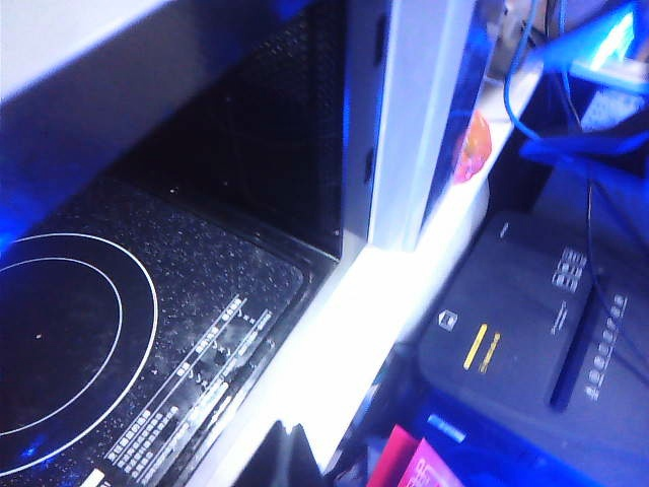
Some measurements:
Check whether the distance from the camera to the black shredder at (527, 335) is below 30cm. (yes/no)
Answer: no
Check whether the distance from the camera to the orange at (473, 147) is below 90cm. (yes/no)
Answer: yes
Check whether the distance from the camera to the induction cooktop at (82, 335) is below 67cm. (yes/no)
Answer: yes
Check whether the distance from the camera to the surface at (219, 275) is below 50cm. (yes/no)
Answer: yes
Check whether the distance from the camera to the surface at (319, 70) is below 50cm. (yes/no)
Answer: yes
